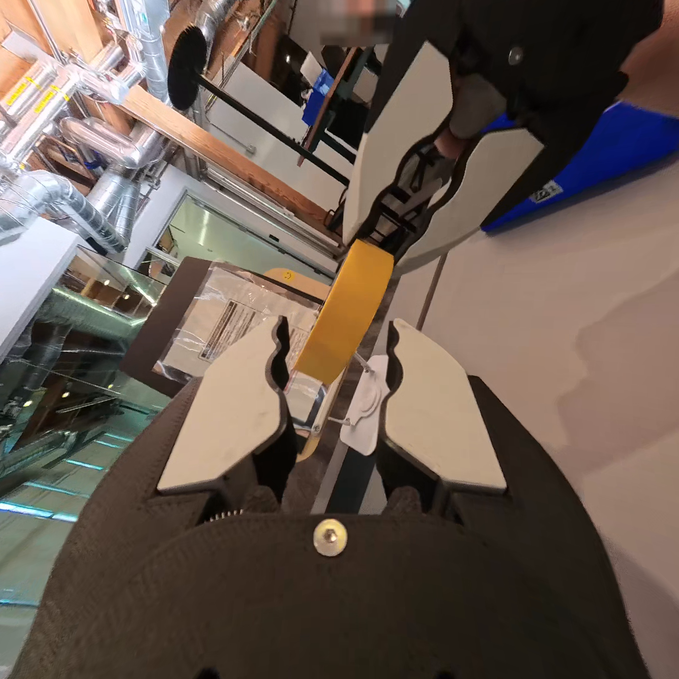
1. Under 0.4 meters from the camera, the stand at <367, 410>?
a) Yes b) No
b) No
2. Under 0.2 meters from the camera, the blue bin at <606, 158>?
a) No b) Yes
a) No
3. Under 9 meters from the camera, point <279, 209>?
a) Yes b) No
a) Yes
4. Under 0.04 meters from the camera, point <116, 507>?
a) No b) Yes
a) No
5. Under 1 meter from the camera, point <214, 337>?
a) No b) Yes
b) Yes
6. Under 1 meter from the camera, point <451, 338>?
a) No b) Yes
b) Yes
